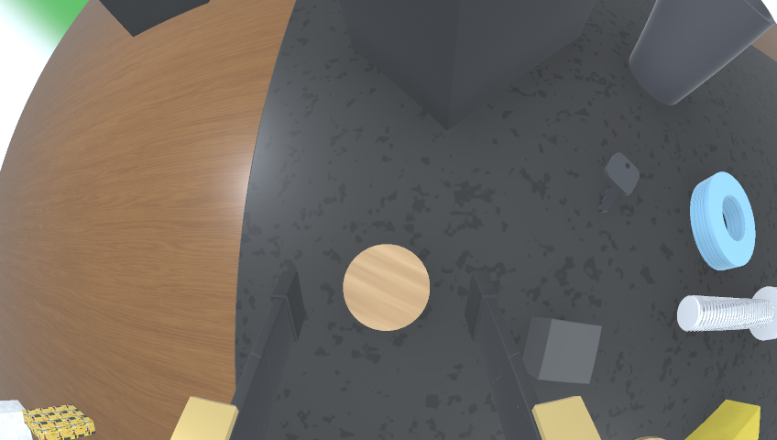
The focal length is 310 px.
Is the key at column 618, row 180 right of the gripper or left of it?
right

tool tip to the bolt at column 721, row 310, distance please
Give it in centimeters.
18.7cm

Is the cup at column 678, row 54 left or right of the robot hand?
right

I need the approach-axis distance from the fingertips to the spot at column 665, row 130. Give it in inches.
2.4in

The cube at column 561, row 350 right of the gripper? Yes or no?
yes

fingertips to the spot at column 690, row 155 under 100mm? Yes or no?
no

